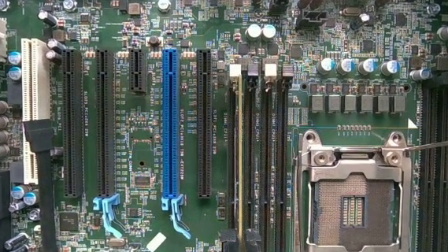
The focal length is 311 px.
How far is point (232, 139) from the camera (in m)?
0.195
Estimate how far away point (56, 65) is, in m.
0.192
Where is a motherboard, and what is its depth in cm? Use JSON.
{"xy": [151, 149], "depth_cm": 19.6}
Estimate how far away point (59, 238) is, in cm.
19.7
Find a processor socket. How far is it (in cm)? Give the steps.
Location: (354, 209)
Edges: (298, 207), (409, 209)
Size in pixels = √((409 - 298)² + (209 - 207)²) = 111 px
Actual size ≈ 7.3 cm
Distance = focal length · actual size / size in pixels = 311 · 7.3 / 111 = 20.5 cm
